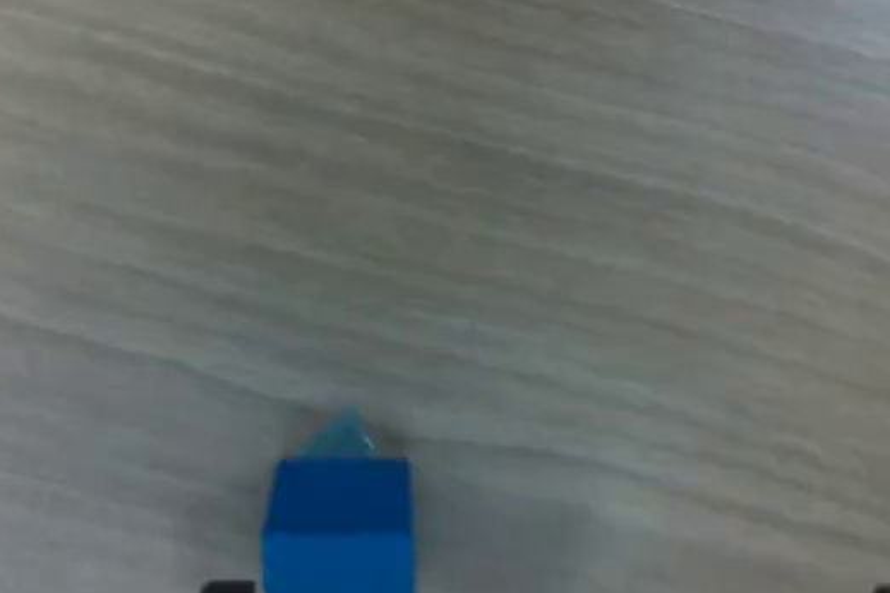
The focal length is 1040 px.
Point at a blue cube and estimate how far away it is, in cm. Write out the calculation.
Position in the image: (338, 523)
Edge pixels: (263, 554), (414, 554)
Size in the image = 414 − 263 = 151 px
Actual size ≈ 2.5 cm
Distance from the camera = focal length × actual size / size in the image = 1040 × 2.5 / 151 = 17.2 cm
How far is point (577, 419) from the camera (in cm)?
19.6
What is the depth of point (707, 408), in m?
0.194
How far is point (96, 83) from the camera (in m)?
0.183
